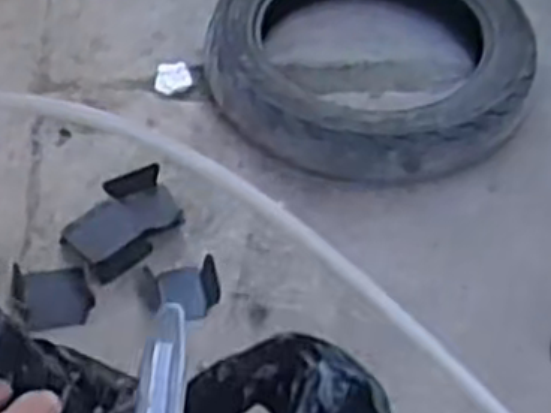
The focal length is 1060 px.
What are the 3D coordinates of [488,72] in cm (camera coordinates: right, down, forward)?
(24.5, -15.4, 123.3)

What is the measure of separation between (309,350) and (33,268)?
576mm

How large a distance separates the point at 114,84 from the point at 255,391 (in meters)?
0.758

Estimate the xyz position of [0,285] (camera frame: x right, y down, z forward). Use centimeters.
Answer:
(-27.9, 8.0, 106.4)

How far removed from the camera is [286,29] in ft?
4.585

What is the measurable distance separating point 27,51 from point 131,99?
147 millimetres

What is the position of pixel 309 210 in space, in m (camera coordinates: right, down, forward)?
(0.037, 0.004, 1.162)

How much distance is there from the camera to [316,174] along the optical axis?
1183 mm

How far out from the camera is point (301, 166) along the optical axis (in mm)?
1181

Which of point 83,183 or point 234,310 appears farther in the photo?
point 83,183

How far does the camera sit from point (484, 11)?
130.0 cm

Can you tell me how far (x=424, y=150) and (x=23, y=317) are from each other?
46.3cm

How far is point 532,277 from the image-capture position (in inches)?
43.48

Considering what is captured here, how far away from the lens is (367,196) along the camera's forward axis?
3.855 ft

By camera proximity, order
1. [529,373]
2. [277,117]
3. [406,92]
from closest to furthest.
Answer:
[529,373] < [277,117] < [406,92]

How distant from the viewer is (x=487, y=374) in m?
1.048

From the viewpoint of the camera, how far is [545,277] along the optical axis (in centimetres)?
110.3

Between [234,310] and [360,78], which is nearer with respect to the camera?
[234,310]

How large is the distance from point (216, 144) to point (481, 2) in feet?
1.217

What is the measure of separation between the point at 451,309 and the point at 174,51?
1.655 feet

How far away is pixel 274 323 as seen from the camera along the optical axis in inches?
41.04

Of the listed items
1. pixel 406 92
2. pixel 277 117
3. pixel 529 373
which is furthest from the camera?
pixel 406 92
